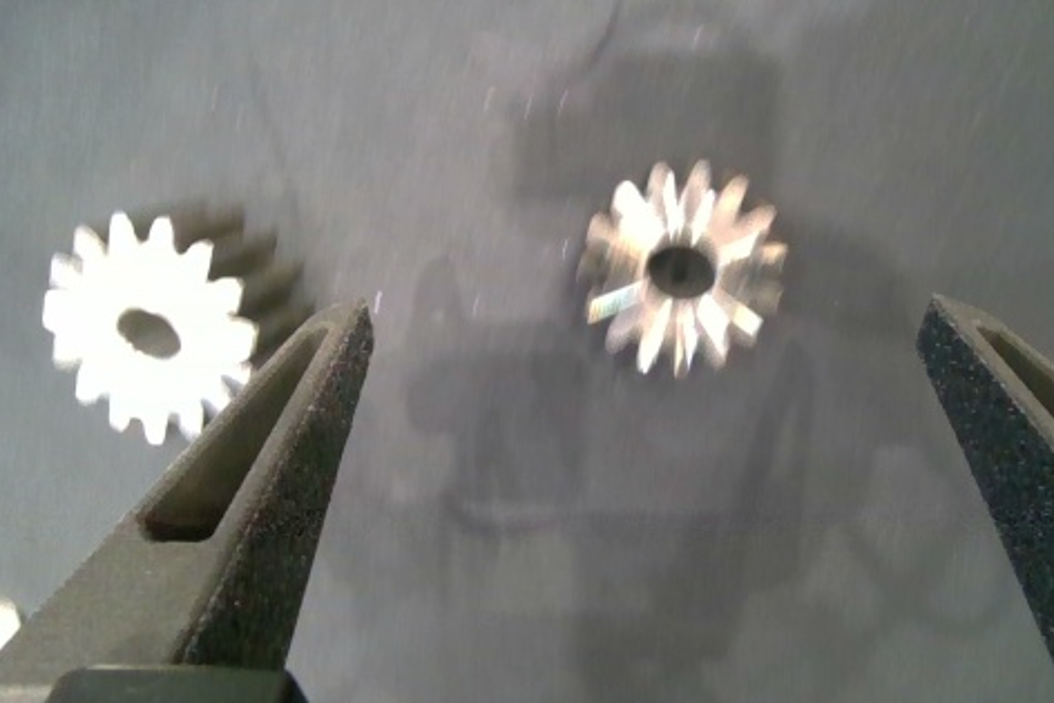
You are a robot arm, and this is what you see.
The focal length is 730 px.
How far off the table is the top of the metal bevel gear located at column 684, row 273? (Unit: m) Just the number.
0.025
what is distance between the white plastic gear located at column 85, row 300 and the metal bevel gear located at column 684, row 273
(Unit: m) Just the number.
0.132
